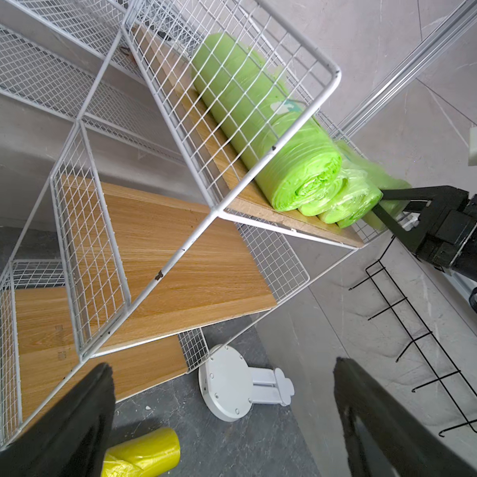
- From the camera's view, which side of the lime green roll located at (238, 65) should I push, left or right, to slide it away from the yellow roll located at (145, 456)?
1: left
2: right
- 1
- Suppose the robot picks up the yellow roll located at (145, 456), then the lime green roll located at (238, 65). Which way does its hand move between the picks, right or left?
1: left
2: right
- 2
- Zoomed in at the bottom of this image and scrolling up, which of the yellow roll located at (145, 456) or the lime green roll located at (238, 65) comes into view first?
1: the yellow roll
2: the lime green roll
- 1
